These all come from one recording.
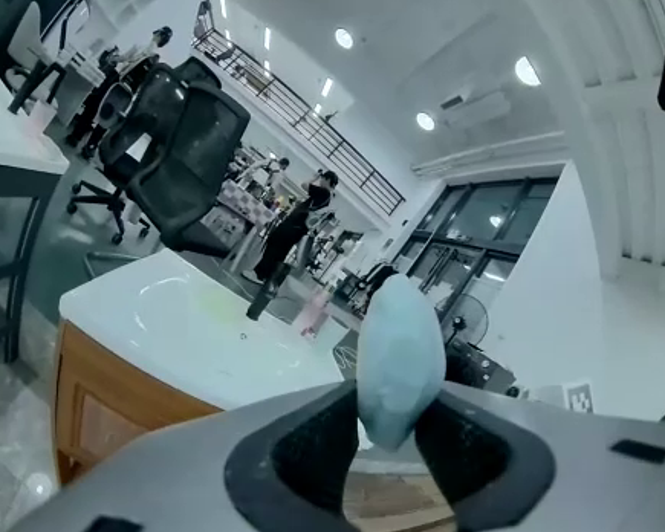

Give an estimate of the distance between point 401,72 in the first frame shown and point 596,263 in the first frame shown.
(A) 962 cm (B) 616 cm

B

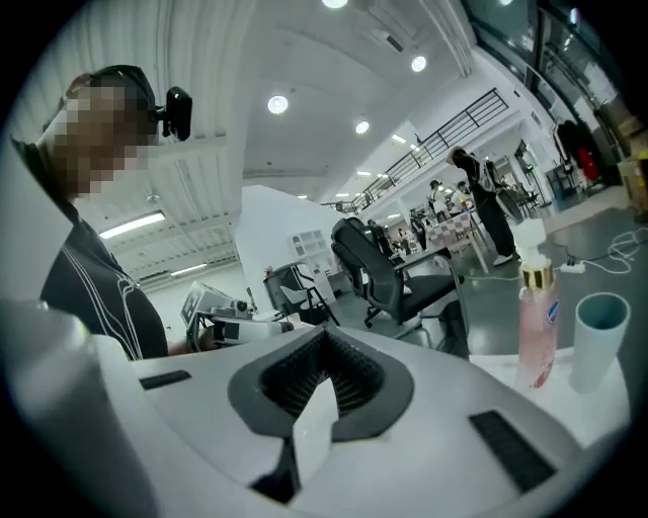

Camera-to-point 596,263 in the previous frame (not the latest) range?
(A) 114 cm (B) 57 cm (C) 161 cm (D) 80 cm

C

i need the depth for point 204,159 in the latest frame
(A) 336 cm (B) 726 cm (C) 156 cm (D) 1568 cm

C

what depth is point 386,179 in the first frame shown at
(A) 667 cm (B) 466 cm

A

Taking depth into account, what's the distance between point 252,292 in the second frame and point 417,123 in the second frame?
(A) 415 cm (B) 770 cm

B

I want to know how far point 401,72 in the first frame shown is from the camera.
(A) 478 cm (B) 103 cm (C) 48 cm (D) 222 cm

A

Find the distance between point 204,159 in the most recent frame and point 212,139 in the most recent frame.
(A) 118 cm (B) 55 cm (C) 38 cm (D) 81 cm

C

